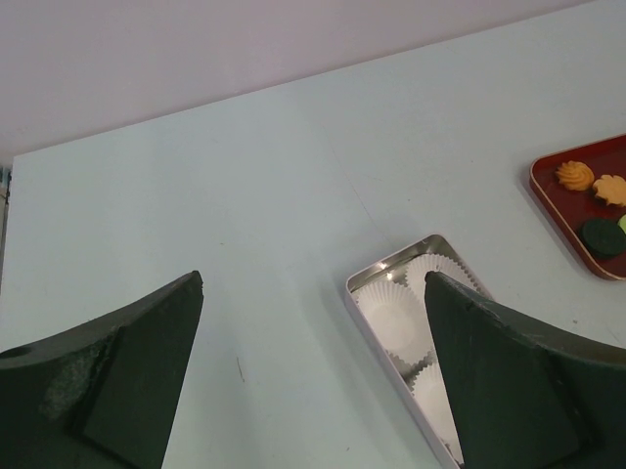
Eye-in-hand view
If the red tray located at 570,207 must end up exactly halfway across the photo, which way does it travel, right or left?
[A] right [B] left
[B]
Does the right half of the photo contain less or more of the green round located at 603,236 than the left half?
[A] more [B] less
[A]
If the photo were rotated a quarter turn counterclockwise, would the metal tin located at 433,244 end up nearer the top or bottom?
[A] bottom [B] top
[B]
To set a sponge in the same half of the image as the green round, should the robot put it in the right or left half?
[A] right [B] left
[A]
